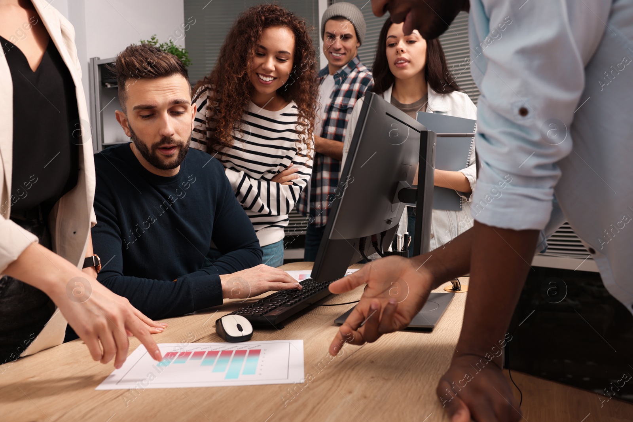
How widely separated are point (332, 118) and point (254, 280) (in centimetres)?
133

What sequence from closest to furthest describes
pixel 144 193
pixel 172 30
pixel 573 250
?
pixel 144 193 → pixel 573 250 → pixel 172 30

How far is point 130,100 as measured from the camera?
136 cm

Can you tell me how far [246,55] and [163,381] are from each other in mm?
1329

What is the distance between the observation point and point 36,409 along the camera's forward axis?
0.56m

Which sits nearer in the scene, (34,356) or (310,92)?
(34,356)

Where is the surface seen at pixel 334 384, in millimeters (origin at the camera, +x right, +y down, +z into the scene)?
(24, 240, 619)

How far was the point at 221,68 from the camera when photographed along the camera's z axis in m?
1.76

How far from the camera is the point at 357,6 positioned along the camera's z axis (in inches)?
140

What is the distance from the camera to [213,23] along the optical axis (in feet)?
12.4

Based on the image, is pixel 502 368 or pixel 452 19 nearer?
pixel 502 368

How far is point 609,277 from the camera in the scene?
2.13 ft

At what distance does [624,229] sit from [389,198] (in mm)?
473

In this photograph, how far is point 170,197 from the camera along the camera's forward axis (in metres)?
1.34

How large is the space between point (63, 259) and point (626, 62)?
0.77 metres

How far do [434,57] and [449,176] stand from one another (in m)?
0.71

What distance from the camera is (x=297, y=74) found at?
1848mm

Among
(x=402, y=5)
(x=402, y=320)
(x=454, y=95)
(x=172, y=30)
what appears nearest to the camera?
(x=402, y=320)

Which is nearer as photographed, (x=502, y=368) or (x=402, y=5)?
(x=502, y=368)

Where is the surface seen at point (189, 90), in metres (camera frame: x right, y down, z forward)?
(-0.42, -0.40, 1.47)

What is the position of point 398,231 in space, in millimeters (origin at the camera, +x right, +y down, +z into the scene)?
(348, 87, 1893)

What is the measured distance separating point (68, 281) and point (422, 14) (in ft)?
2.47

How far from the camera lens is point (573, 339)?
93.8 inches
